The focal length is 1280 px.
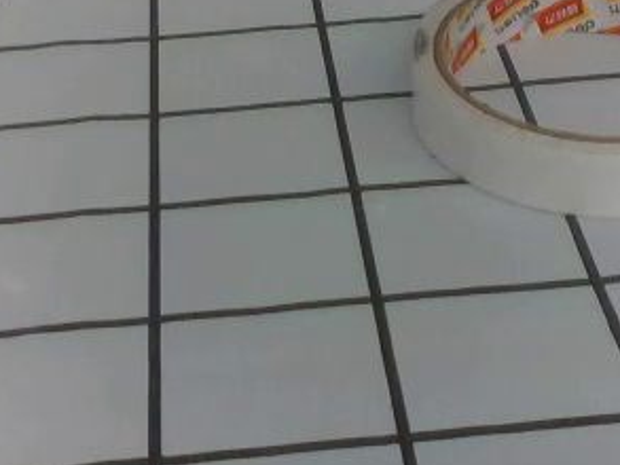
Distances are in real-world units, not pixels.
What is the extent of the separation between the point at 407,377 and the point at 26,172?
0.406 feet

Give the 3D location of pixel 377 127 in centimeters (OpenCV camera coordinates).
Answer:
(1.8, -2.8, 34.7)

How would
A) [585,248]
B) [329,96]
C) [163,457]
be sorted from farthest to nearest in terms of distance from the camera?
[329,96] > [585,248] > [163,457]

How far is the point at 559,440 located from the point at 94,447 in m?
0.093

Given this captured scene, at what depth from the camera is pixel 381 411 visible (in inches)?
10.40

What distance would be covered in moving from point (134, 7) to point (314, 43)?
0.062 meters

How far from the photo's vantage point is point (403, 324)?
28.5 centimetres

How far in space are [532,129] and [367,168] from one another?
0.046 m

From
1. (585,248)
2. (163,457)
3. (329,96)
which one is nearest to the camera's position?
(163,457)

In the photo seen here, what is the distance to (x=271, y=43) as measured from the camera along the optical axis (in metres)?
0.384

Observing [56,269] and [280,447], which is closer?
[280,447]

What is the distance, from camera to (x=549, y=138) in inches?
12.09

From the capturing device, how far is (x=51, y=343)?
28.4cm

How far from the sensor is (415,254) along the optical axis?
0.996 ft

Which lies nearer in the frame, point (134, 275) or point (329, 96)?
point (134, 275)

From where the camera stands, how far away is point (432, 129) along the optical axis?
0.334 m

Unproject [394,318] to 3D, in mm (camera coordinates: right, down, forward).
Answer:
(19, 19, 287)

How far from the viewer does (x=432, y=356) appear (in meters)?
0.276

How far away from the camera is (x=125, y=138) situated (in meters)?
0.347

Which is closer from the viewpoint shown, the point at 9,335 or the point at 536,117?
the point at 9,335

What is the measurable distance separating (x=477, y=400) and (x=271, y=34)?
162 mm

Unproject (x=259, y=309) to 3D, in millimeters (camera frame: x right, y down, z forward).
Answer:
(-11, 18, 290)

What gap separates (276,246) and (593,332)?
0.078 m
